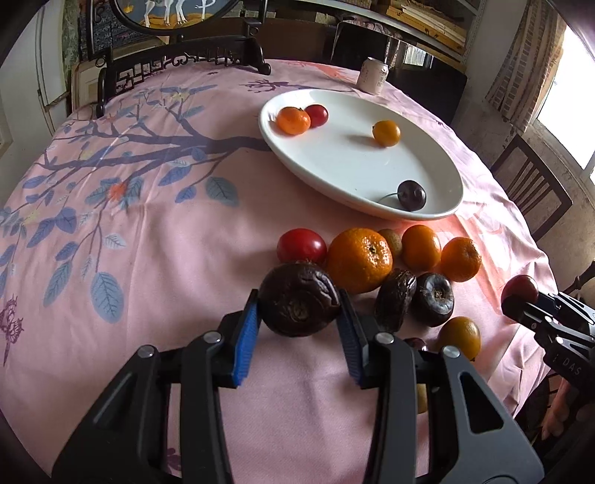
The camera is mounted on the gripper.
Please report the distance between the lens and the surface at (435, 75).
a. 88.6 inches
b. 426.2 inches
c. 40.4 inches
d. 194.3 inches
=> c.
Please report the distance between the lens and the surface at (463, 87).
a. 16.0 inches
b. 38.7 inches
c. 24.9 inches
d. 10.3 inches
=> b.
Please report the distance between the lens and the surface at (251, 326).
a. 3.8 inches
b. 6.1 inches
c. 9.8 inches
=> a.
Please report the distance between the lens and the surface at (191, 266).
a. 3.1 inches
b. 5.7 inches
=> b.
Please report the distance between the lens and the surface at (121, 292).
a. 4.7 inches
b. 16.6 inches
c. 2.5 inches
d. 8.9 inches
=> a.
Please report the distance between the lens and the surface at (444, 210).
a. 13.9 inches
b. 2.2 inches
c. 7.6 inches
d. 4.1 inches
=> c.
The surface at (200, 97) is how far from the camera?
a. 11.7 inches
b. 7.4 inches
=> a.
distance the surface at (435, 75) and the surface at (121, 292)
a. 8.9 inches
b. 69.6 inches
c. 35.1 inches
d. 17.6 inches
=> b.
